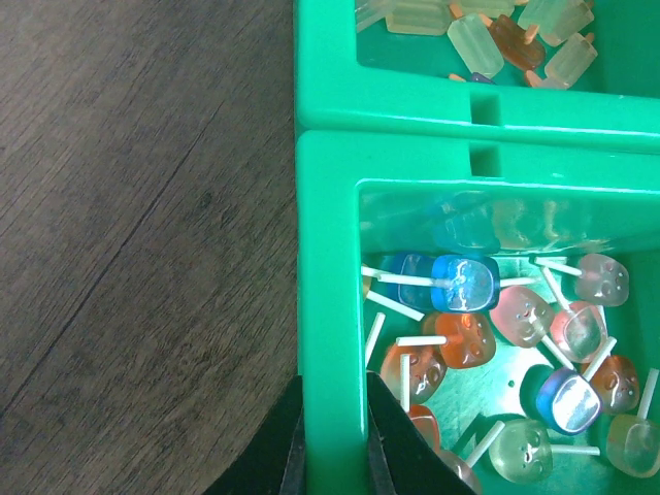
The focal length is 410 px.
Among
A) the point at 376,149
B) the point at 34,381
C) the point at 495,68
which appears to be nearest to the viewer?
the point at 376,149

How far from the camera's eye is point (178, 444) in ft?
0.42

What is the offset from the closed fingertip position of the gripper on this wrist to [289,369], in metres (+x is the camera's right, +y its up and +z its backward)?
(-0.016, -0.006, -0.044)

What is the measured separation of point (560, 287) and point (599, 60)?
10.8 cm

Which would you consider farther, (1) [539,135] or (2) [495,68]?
(2) [495,68]

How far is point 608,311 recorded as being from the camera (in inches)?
6.38

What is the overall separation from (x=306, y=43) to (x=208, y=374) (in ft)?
0.35

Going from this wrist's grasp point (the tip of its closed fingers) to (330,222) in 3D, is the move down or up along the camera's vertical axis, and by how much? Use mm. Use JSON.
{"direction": "up", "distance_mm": 40}

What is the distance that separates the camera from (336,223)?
6.8cm

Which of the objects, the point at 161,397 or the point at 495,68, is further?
the point at 495,68

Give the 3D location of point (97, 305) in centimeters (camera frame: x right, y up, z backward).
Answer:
(-7.6, -1.7, -12.8)

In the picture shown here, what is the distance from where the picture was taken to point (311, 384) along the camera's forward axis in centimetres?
6.4

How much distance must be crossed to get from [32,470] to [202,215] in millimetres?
91

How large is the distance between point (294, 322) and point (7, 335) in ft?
0.29

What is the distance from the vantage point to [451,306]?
5.39 inches

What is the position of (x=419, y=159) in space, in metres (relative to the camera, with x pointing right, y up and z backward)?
(0.015, 0.017, -0.073)

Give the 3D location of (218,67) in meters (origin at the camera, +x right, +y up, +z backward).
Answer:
(-0.043, 0.068, -0.148)

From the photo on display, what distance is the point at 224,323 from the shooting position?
0.14 meters

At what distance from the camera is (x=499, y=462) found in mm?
141

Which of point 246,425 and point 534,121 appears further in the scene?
point 246,425

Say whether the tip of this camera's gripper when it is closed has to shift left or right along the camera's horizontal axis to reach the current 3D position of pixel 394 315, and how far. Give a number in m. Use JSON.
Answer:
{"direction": "right", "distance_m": 0.020}

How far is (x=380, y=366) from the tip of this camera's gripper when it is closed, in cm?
4.4

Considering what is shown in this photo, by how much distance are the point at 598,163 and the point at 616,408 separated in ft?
0.40

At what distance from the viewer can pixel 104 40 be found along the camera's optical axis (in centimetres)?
14.0

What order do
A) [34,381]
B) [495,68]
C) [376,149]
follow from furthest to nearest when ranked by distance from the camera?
[495,68], [34,381], [376,149]

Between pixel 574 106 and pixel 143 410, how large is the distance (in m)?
0.14

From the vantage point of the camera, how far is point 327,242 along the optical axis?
68mm
